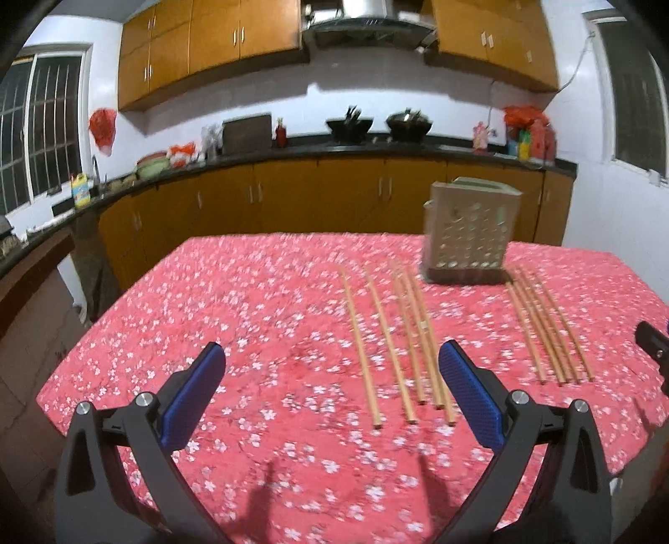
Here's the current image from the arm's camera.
(1) Estimate the distance between the camera and the holder at pixel x=471, y=234. [cm] Digits only.
Solution: 31.1
(2) At what distance from the camera does point x=483, y=291 appear, in cm? Digits only.
Solution: 32.7
(3) Could you tell me how far apart the holder at pixel x=471, y=234 and point x=331, y=210 really are, in cm? Digits only.
Solution: 123.1
